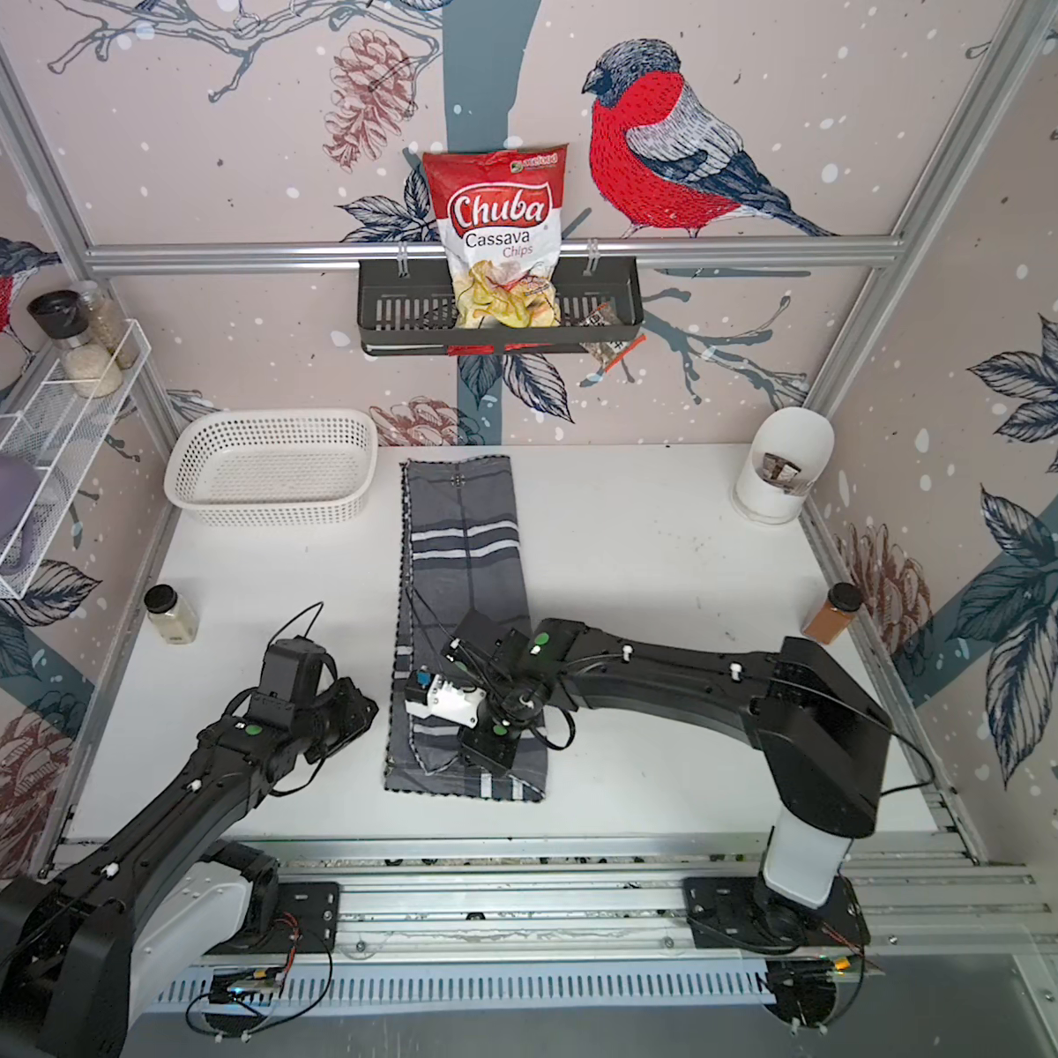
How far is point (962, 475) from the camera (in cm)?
87.8
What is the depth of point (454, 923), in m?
0.761
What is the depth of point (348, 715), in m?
0.770
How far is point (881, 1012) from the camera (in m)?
0.685
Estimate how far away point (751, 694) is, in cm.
48.7
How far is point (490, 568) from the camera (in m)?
1.057
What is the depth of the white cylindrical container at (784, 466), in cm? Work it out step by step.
Endpoints: (761, 523), (808, 410)
Physical size ≈ 20.1 cm
Size in the image = √((808 − 761)² + (523 − 410)²) = 122 px
Focal length ≈ 640 px
Distance = focal length × physical size / size in the image = 640 × 20.1 / 122 = 105.4 cm
